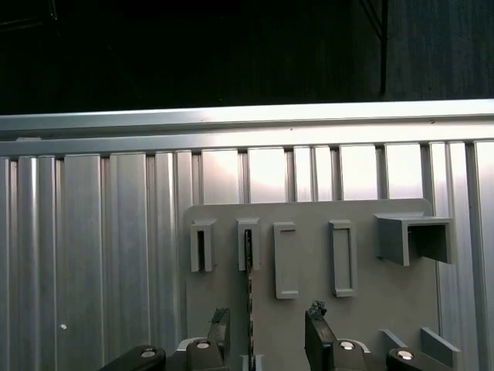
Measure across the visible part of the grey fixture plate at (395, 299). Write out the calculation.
Physical size ≈ 20.6 cm
Edges: (187, 290), (435, 282)
Apparent size = sqrt((435 - 187)^2 + (290 - 282)^2) = 248 px
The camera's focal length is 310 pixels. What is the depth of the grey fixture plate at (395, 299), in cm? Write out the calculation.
Distance from the camera = focal length * physical size / apparent size = 310 * 20.6 / 248 = 25.8 cm
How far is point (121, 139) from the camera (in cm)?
25.9
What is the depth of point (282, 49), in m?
1.054
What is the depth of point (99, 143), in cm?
25.9
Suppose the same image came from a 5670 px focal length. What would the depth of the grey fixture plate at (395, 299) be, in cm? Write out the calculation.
Distance from the camera = focal length * physical size / apparent size = 5670 * 20.6 / 248 = 471.0 cm
